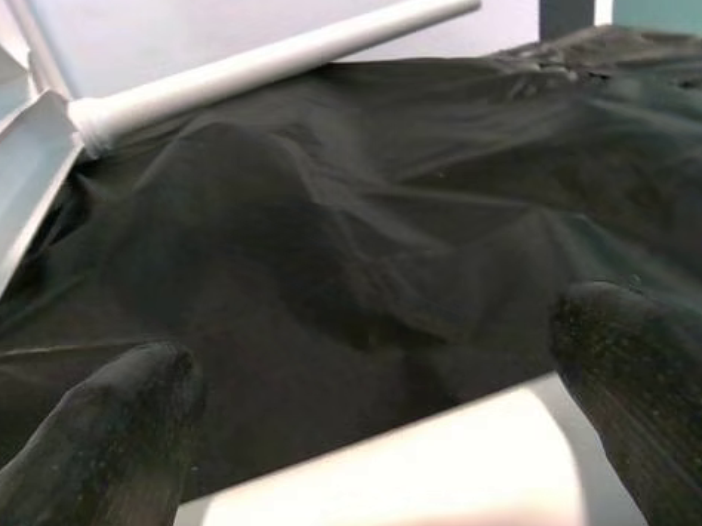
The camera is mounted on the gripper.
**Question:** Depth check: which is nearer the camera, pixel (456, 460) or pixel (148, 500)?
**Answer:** pixel (148, 500)

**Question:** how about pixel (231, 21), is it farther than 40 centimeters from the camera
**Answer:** yes

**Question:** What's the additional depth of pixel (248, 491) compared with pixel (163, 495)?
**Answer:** roughly 3.1 centimeters

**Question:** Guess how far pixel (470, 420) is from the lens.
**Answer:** roughly 11.5 centimeters

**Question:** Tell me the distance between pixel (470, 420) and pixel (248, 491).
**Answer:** roughly 4.4 centimeters

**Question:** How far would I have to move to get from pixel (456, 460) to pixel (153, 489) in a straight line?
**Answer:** roughly 5.5 centimeters

